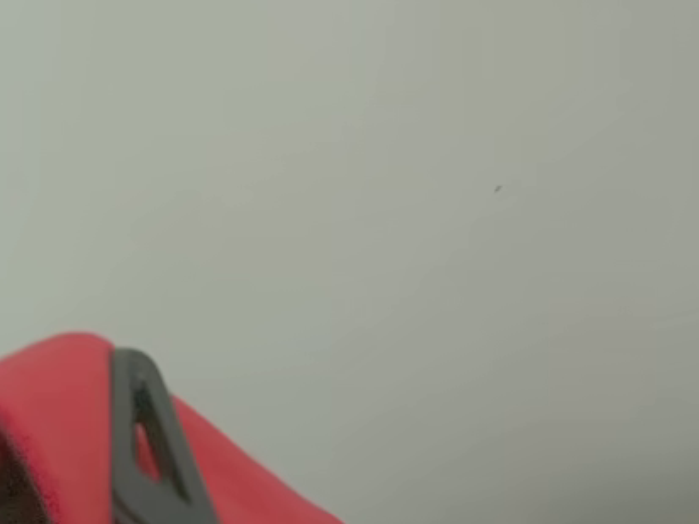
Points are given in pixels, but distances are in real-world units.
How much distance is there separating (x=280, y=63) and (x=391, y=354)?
10.01 inches

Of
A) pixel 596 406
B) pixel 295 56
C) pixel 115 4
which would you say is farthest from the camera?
pixel 596 406

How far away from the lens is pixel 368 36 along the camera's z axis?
0.640 m

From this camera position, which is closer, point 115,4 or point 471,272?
point 115,4

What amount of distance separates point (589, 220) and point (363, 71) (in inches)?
9.81

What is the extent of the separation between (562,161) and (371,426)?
0.265 metres

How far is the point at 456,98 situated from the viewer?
0.685 metres

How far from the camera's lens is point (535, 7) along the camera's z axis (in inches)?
27.53

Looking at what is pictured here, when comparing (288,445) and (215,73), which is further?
(288,445)

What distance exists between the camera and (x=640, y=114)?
76.9cm

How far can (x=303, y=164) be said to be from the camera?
638 millimetres

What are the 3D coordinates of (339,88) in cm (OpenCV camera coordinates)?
(-1.0, -12.8, 63.8)

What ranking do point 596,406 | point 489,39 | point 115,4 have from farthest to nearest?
point 596,406, point 489,39, point 115,4

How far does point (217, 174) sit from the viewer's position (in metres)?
0.607

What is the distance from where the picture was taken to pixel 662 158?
0.791m

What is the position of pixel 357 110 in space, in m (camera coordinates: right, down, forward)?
(0.003, -0.113, 0.650)

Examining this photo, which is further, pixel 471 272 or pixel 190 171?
pixel 471 272

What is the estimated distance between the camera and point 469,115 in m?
0.694

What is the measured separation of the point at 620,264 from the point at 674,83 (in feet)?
0.503

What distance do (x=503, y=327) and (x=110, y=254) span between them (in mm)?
349

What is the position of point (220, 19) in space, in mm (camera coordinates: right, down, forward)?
(-89, -170, 586)

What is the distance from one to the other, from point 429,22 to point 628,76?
0.621 feet

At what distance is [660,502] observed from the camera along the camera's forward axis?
0.899 metres
